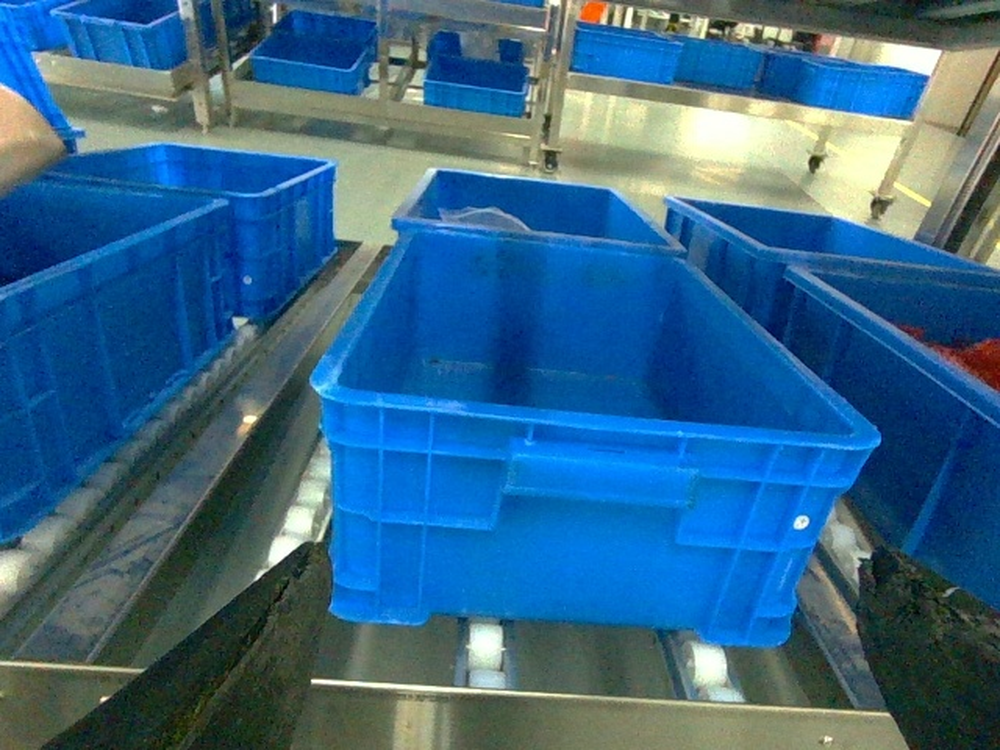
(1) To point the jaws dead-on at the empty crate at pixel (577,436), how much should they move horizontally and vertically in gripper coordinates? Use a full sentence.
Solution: To line the gripper up with the empty crate at pixel (577,436) in its own frame, it should move 2.2 centimetres to the right and 12.0 centimetres down.
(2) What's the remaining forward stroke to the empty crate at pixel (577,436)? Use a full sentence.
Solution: The empty crate at pixel (577,436) lies ahead of the gripper tips, along the gripper axis, by 19.9 centimetres.
